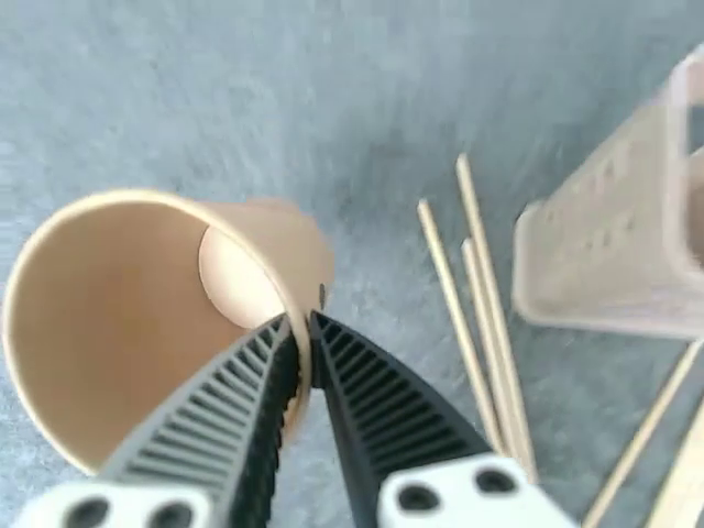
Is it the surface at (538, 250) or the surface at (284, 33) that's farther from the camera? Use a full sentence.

When the surface at (538, 250) and the surface at (284, 33) are compared by camera distance, the farther is the surface at (284, 33).

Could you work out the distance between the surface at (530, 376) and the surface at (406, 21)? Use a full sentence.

The real-world distance between the surface at (530, 376) and the surface at (406, 21) is approximately 0.252 m.

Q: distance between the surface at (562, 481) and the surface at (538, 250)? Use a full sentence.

The surface at (538, 250) lies at a distance from the surface at (562, 481) of about 0.135 m.

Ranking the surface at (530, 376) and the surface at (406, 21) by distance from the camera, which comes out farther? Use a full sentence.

Between the surface at (530, 376) and the surface at (406, 21), the more distant from the lens is the surface at (406, 21).

